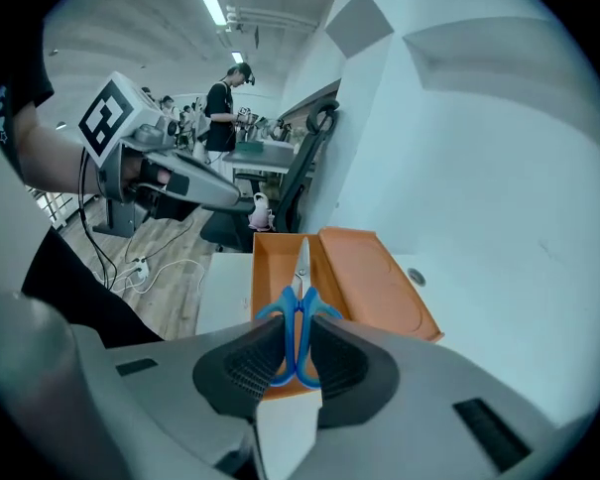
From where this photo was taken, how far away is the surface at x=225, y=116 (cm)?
113.0
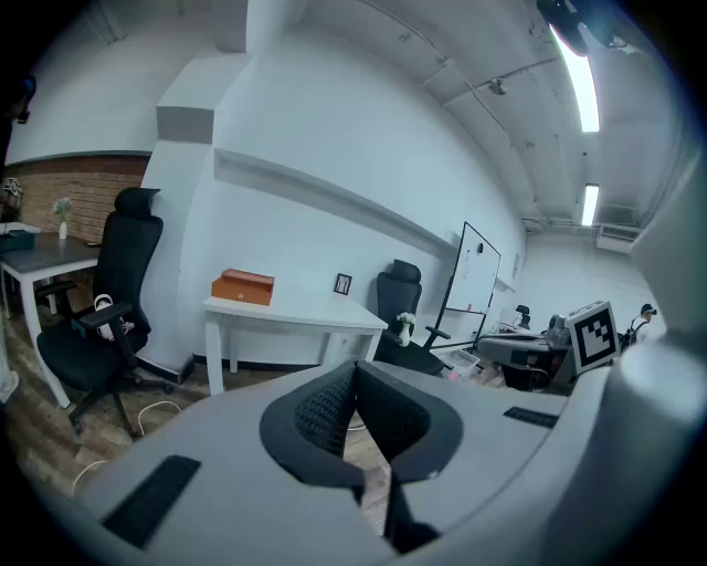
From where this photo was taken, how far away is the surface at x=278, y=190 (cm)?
107.4
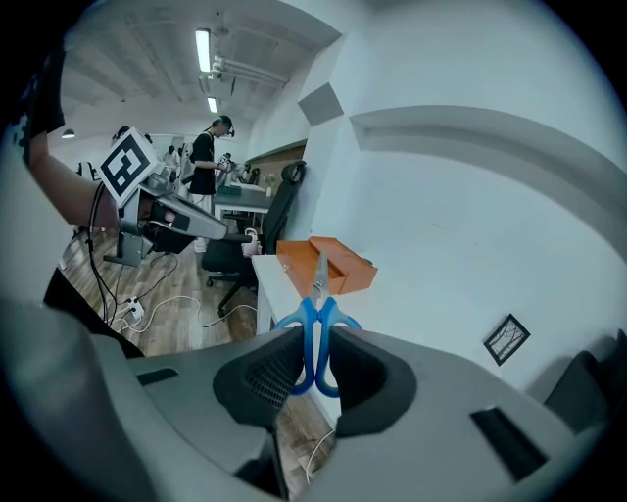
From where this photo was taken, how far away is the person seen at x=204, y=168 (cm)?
129.8
